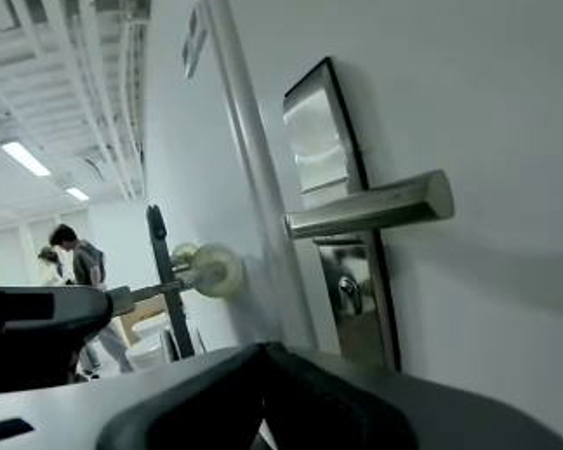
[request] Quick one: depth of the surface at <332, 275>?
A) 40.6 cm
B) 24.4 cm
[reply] B
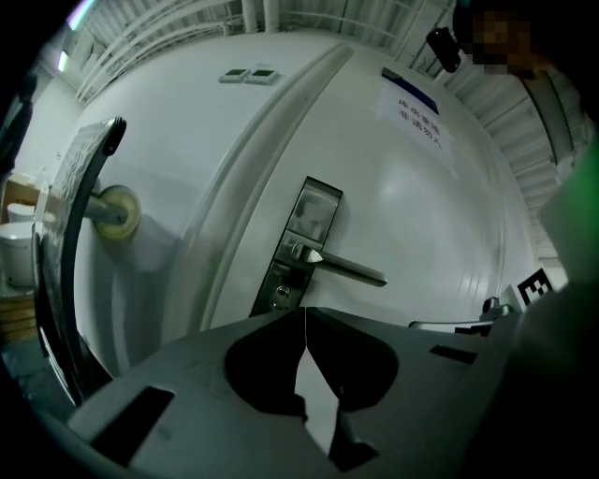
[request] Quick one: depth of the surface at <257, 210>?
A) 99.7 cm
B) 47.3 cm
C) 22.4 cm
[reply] C
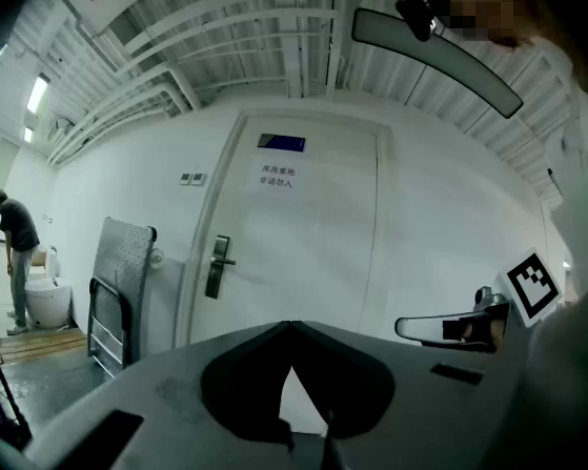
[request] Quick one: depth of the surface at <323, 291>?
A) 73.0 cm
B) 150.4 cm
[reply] A
